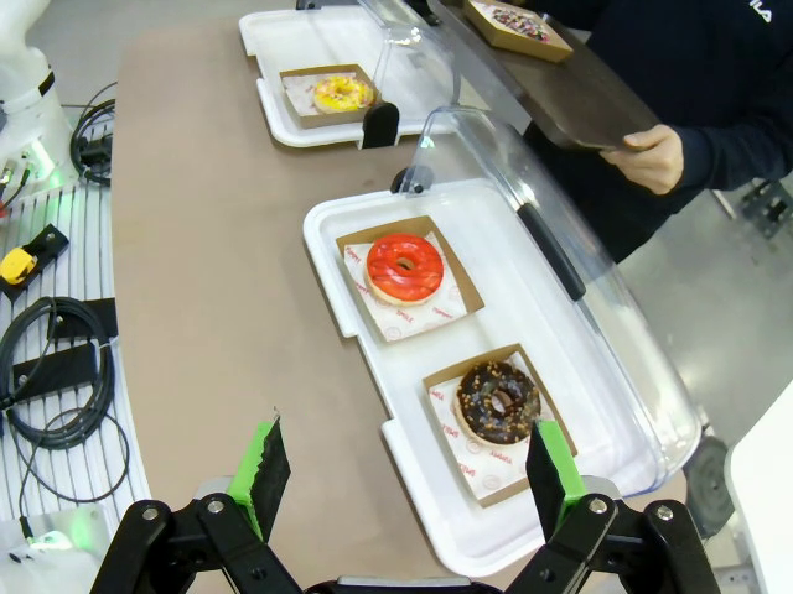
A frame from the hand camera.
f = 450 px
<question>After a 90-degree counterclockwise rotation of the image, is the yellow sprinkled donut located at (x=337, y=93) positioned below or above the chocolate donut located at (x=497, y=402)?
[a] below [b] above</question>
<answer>[a] below</answer>
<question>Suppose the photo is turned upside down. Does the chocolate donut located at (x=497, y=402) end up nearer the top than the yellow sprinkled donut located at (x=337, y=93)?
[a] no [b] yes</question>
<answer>[b] yes</answer>
